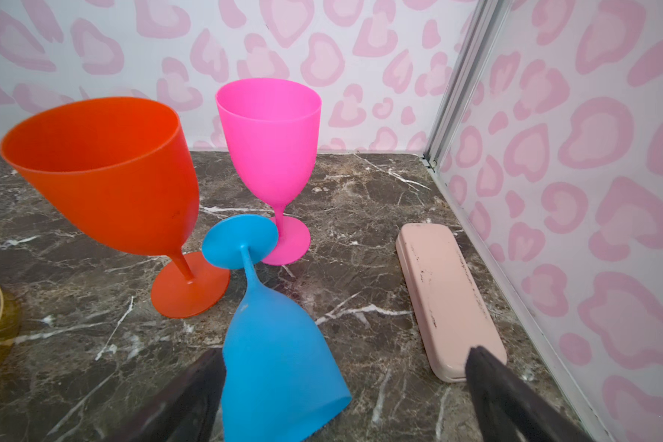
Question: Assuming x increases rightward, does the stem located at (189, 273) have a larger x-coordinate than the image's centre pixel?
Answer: no

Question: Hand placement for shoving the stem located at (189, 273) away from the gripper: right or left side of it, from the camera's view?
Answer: right

